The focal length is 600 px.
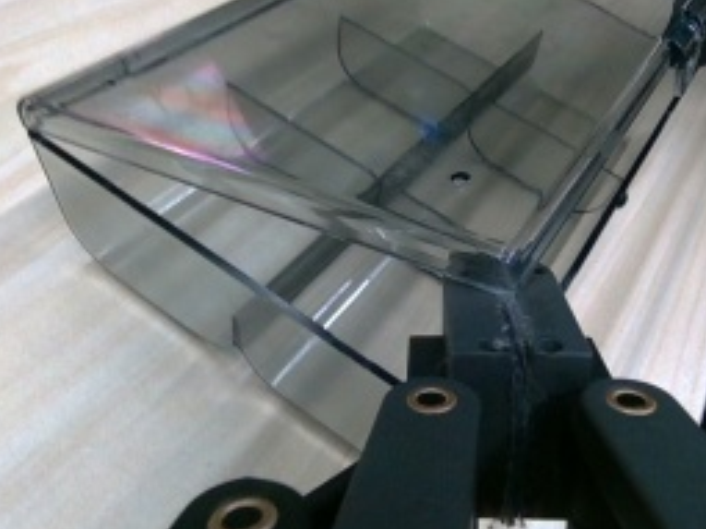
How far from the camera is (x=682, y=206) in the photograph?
0.754ft

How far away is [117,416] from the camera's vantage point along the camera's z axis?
15.8 cm

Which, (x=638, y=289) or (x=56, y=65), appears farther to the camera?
(x=56, y=65)

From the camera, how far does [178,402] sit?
16.1 cm

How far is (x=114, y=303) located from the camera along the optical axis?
0.18 m

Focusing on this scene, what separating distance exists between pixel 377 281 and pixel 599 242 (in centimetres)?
8.8

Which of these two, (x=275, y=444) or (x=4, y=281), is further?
(x=4, y=281)

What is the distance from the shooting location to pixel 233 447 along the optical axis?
155mm

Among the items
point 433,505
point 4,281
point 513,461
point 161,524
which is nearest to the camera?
point 433,505

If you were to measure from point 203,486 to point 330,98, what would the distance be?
0.14 meters

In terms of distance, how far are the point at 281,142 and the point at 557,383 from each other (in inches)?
6.41

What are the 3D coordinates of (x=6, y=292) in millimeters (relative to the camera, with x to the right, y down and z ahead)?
(-92, 7, 175)

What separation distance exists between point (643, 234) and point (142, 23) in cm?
21.5

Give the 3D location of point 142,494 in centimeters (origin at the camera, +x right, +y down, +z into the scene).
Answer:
(-4.8, 5.3, 14.7)

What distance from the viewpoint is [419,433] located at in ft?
0.21

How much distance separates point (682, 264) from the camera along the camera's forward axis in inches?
8.26

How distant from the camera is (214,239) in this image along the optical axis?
0.626 ft
